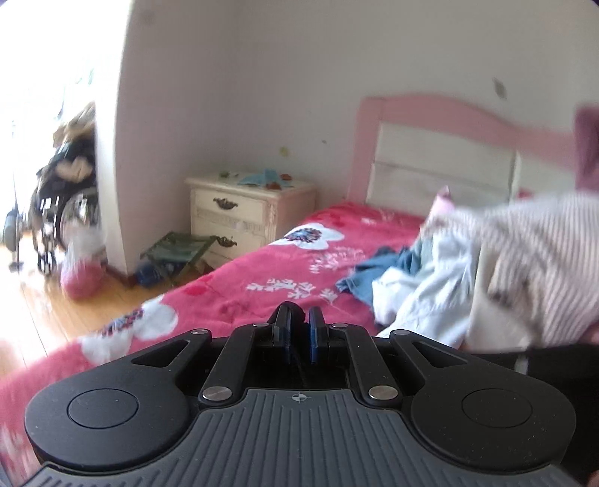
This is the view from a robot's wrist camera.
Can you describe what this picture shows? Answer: A gripper is in front of a bed with a bright floral cover and a heap of clothes, with a small cabinet and a folding stool beyond it and a brightly lit area to the left.
So how far is the cream nightstand at <240, 213> from the pink headboard at <431, 112>? (Unit: centimeters) Answer: 91.3
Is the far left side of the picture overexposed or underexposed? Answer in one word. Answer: Overexposed
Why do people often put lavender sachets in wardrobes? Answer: To scent clothes and deter moths
Which is farther away in this picture, the pale blue garment at <431, 292> or the wheelchair at <64, 209>? Answer: wheelchair
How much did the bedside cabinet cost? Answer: I can't tell its price from a photo.
